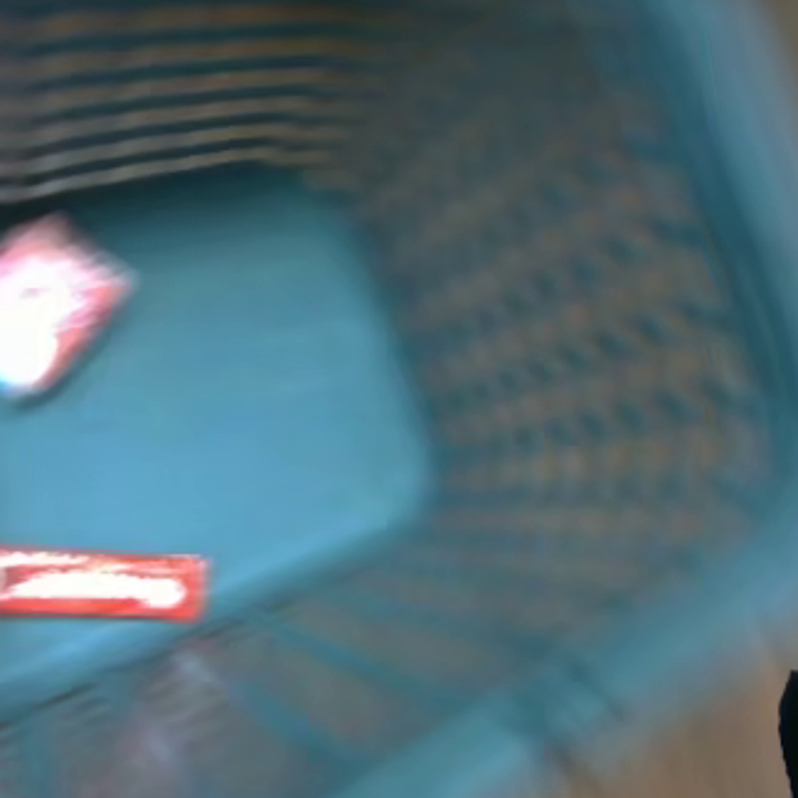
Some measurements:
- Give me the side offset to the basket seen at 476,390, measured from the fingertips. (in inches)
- 1.8 inches right
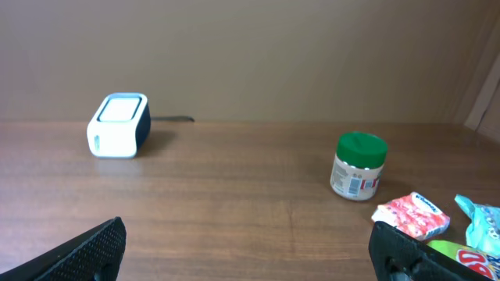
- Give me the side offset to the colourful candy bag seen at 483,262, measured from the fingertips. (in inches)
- 9.1 inches right
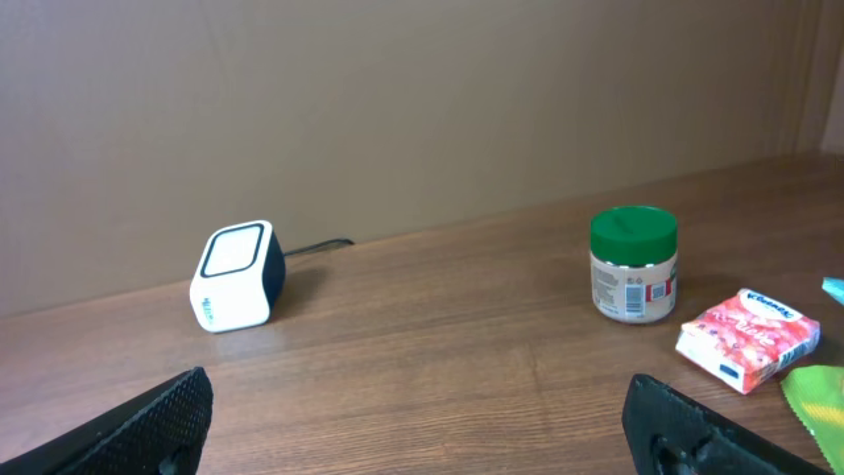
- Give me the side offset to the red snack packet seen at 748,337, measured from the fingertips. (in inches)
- 8.9 inches right
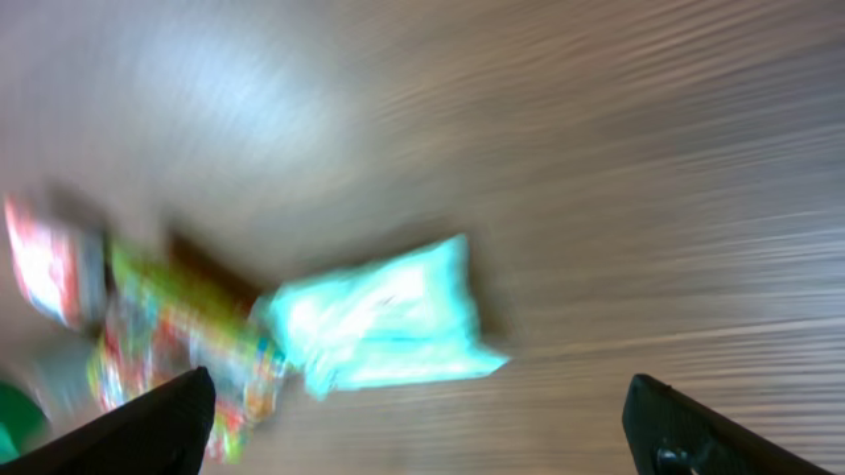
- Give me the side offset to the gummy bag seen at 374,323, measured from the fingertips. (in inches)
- 1.0 inches left
